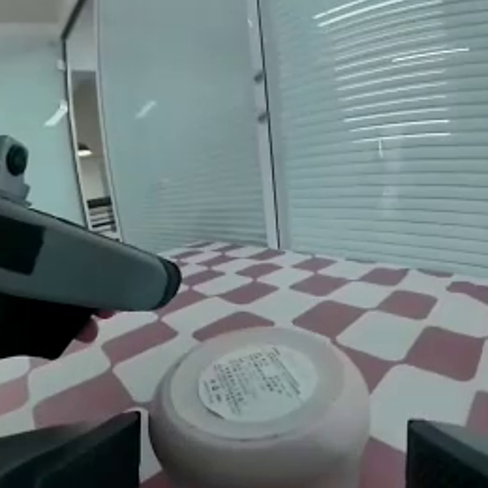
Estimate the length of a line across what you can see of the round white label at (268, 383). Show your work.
True size ≈ 4.3 cm
Edges: (199, 383), (316, 383)
Apparent size = 316 − 199 = 117 px
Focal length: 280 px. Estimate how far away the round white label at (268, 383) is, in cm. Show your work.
Depth = focal length × true size / apparent size = 280 × 4.3 / 117 = 10.3 cm
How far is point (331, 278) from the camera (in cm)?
46.2
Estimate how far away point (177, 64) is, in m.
0.74
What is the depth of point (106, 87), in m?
1.12
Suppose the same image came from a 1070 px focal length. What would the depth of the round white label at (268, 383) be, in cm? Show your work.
Depth = focal length × true size / apparent size = 1070 × 4.3 / 117 = 39.3 cm
